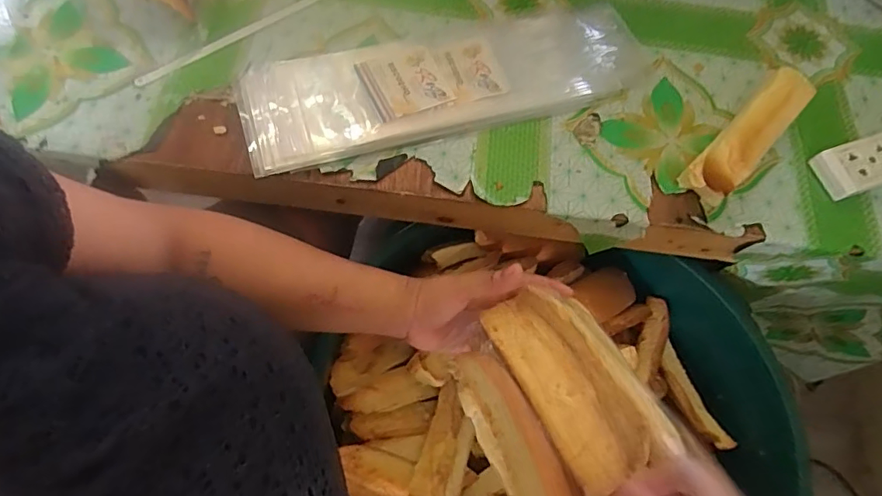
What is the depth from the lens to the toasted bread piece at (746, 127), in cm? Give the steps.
Opposite edges: (799, 71), (694, 188)
Physical size across the view ≈ 13.9 cm
Apparent size = sqrt((799 - 694)^2 + (188 - 71)^2) = 157 px
Focal length ≈ 530 px
Depth = focal length * physical size / apparent size = 530 * 13.9 / 157 = 46.9 cm
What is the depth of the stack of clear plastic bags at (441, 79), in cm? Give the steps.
Opposite edges: (243, 125), (642, 49)
Physical size across the view ≈ 37.7 cm
Apparent size = sqrt((642 - 243)^2 + (125 - 49)^2) = 406 px
Depth = focal length * physical size / apparent size = 530 * 37.7 / 406 = 49.2 cm
